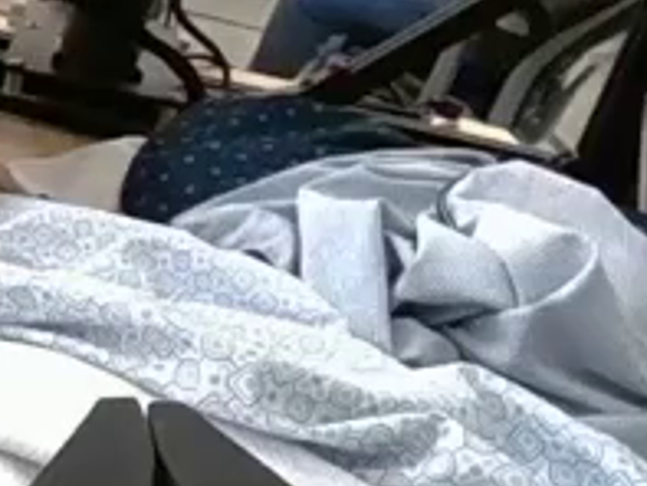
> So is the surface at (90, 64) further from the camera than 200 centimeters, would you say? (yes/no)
no
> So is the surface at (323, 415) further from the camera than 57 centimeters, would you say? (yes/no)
no
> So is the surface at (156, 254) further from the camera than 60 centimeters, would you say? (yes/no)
no
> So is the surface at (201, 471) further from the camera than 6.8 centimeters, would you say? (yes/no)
yes
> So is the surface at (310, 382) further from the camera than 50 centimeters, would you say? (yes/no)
no
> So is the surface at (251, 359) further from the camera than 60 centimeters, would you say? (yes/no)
no
